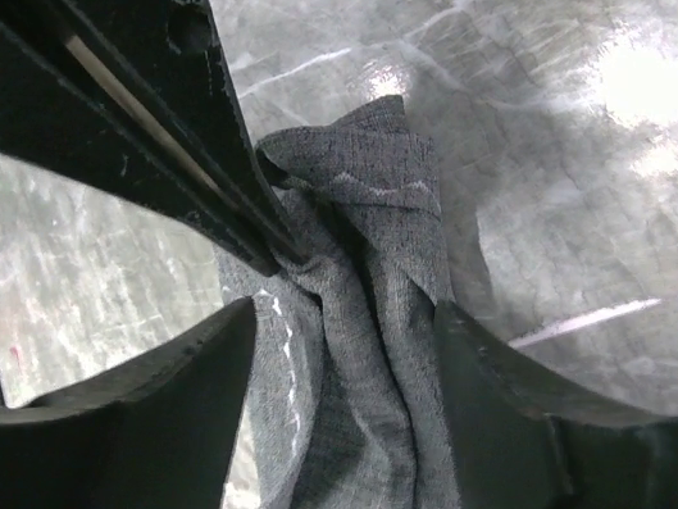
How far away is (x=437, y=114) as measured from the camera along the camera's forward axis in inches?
6.64

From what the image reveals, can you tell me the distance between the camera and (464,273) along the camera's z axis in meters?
0.166

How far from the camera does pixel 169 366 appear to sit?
0.094 m

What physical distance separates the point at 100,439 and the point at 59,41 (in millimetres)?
55

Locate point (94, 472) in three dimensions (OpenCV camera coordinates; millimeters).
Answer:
(-30, 27, 64)

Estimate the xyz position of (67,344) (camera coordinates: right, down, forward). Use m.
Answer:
(-0.163, 0.054, 0.309)

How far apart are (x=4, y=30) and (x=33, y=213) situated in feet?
0.983

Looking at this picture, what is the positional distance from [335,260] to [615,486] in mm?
110

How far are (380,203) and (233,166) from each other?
53mm

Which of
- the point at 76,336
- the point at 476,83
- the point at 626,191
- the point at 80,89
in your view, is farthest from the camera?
the point at 76,336

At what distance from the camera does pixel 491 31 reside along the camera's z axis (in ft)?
0.515

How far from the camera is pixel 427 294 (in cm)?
15.0

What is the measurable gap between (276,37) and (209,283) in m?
0.112

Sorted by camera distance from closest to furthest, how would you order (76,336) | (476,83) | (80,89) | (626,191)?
1. (80,89)
2. (626,191)
3. (476,83)
4. (76,336)

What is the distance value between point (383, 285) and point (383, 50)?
0.283 ft

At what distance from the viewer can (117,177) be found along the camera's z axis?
95 millimetres

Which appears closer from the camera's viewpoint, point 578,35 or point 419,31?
point 578,35

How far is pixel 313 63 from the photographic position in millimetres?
197

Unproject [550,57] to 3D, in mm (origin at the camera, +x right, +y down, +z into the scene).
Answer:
(64, -59, 148)

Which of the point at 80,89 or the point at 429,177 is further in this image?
the point at 429,177

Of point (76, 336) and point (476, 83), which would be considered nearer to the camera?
point (476, 83)

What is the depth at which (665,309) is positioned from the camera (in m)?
0.134

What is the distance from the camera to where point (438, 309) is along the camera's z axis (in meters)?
0.146
